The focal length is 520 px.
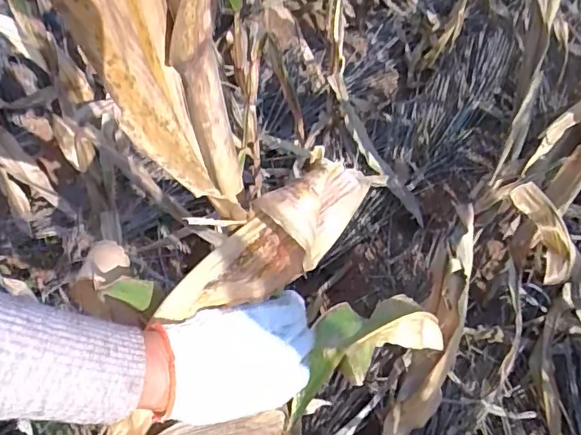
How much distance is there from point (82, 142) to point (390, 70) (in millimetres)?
1678

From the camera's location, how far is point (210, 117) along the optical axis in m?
0.268

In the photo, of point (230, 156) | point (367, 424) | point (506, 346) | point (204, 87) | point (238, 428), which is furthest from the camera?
point (506, 346)

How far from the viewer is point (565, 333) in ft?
4.580

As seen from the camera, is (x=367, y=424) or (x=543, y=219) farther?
(x=367, y=424)

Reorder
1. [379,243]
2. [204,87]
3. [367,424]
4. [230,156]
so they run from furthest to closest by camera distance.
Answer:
[379,243] → [367,424] → [230,156] → [204,87]

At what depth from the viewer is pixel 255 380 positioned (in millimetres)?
378

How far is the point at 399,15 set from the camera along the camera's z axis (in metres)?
2.697

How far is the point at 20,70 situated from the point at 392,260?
5.671 feet

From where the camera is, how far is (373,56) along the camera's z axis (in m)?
2.364

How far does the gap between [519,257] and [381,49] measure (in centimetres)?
167.4

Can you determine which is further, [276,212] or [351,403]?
[351,403]

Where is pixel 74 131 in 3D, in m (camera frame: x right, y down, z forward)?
(-0.422, -0.167, 1.021)

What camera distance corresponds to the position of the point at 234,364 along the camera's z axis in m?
0.374

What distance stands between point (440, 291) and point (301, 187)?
687 mm

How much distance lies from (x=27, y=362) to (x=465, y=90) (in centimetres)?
197.3

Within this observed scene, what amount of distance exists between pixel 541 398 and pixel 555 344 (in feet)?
0.519

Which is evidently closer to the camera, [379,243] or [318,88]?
[379,243]

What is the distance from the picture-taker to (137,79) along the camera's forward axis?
0.217 meters

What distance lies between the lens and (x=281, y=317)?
0.388 meters

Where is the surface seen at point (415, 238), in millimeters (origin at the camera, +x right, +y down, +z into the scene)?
(387, 65, 1622)

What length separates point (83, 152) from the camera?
1.050m

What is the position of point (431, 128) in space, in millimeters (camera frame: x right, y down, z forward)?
(462, -291, 1715)
